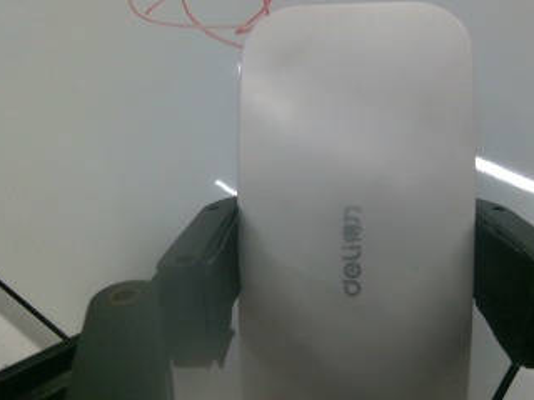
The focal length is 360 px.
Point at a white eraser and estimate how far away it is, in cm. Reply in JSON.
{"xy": [356, 202], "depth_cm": 8.7}
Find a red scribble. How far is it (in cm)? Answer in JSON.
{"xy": [197, 25], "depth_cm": 19.4}
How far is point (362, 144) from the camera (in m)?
0.09
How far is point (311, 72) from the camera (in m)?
0.09
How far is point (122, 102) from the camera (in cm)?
20.1
